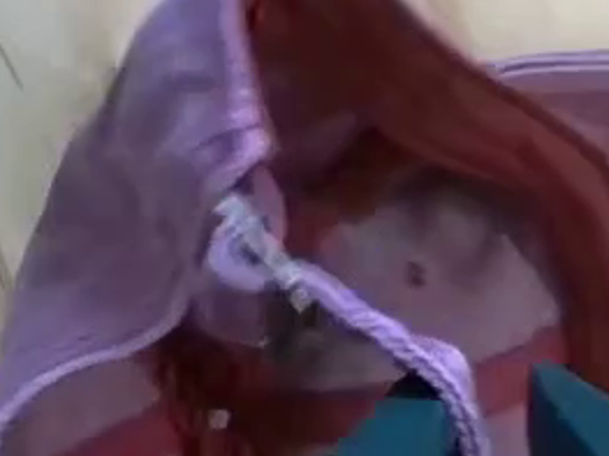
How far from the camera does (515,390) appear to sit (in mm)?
191

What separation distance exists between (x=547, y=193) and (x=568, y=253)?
0.059 ft

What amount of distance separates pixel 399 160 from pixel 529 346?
0.06 metres

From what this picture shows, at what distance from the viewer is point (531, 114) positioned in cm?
18.9

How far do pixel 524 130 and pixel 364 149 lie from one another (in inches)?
1.66

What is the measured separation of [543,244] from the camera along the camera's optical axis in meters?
0.20

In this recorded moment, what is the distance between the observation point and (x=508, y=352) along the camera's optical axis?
0.20 meters

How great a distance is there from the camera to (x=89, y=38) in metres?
0.22

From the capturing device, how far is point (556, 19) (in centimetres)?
21.7

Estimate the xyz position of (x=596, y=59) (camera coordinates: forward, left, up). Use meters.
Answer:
(0.202, -0.082, 0.048)

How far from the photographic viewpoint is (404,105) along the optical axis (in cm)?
19.1

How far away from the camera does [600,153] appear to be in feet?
0.63

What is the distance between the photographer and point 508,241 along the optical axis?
20.3 centimetres

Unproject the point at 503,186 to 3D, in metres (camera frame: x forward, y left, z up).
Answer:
(0.199, -0.054, 0.011)

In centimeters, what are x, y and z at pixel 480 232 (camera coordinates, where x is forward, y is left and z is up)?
(20.3, -4.9, -0.1)
